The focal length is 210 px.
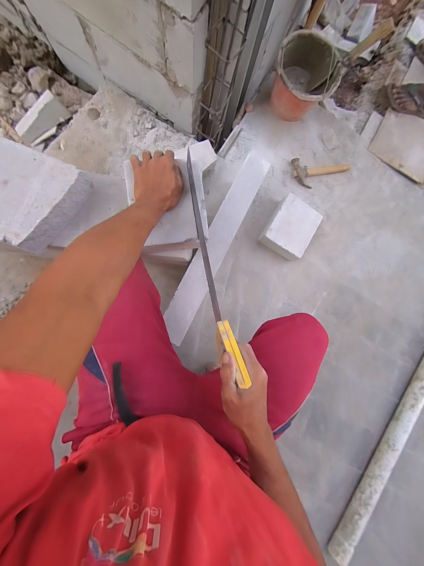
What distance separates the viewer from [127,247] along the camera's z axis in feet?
1.012

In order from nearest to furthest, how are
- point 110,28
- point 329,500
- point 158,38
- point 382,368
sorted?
point 158,38, point 110,28, point 329,500, point 382,368

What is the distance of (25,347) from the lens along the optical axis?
16.6 cm

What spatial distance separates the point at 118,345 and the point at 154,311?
99 millimetres

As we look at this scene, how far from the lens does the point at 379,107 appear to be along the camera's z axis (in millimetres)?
981

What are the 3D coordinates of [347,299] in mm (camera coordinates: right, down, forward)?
(534, 65, 843)

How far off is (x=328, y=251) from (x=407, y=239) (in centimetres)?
37.5

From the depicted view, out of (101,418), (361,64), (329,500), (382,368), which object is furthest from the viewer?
(361,64)

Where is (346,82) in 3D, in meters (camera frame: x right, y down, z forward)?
(0.734, -1.092, 1.166)

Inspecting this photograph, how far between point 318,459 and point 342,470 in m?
0.104

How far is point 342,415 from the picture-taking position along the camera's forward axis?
31.47 inches

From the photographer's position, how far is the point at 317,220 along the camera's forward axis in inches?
30.68

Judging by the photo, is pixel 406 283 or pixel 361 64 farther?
pixel 361 64

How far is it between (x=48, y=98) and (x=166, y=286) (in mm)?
814

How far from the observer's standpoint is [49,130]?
2.687 ft

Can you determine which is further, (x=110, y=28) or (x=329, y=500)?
(x=329, y=500)

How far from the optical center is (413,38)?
94.2 cm

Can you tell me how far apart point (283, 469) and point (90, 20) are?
1.253 meters

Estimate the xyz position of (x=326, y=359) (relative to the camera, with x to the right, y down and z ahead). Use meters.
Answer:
(0.432, 0.291, 0.811)

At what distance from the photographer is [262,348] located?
0.500 m

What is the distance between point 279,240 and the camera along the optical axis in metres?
0.750

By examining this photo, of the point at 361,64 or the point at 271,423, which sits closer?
the point at 271,423

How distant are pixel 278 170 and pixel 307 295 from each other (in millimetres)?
503
